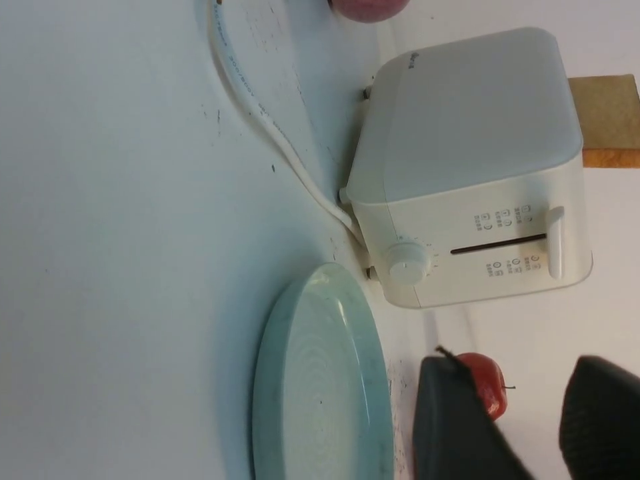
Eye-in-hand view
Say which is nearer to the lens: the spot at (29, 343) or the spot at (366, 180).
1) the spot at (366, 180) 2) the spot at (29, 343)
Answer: 2
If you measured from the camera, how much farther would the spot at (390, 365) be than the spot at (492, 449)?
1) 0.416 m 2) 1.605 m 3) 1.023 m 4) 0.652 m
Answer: 1
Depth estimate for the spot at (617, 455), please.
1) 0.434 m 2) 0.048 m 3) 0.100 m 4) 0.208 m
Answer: 3
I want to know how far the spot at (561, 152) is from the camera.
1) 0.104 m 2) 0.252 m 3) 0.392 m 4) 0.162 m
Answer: 3
